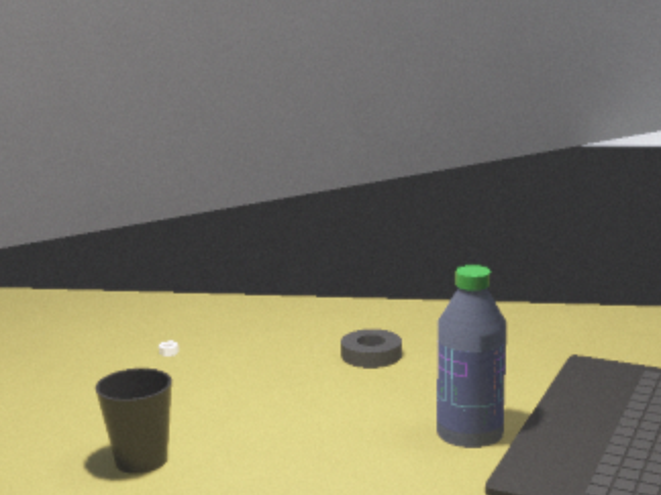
Seen from the camera, the cup at (137, 418) lies at a depth of 90.9 centimeters.
Comparing how far the surface at (280, 300) and the surface at (608, 381) are from the camera, the nearer is the surface at (608, 381).
The vector from the surface at (135, 436) to the cup at (137, 418) has a length of 2.0 centimeters.
The z-distance from the camera to the surface at (123, 416) is 90.8 centimeters.
In this image, the depth of the surface at (570, 394) is roughly 103.8 centimeters.
A string stretched from the surface at (194, 383) to the surface at (608, 381) would measure 43.1 centimeters.
